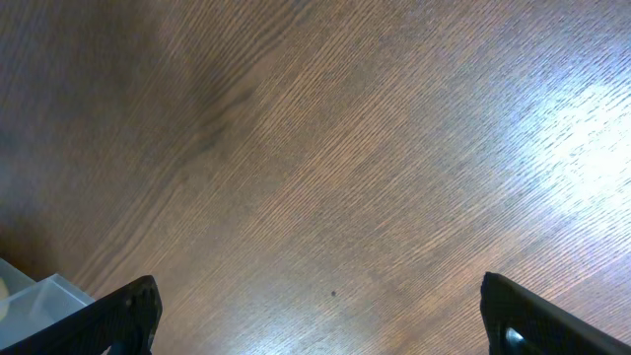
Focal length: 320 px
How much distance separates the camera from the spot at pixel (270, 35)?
229 millimetres.

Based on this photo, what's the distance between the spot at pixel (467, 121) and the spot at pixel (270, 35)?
153 millimetres.

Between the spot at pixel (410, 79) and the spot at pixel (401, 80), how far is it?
6 millimetres.

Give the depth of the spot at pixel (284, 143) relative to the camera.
252 millimetres.

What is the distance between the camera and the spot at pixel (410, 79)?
221 millimetres.

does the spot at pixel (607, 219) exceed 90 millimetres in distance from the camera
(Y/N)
Y.

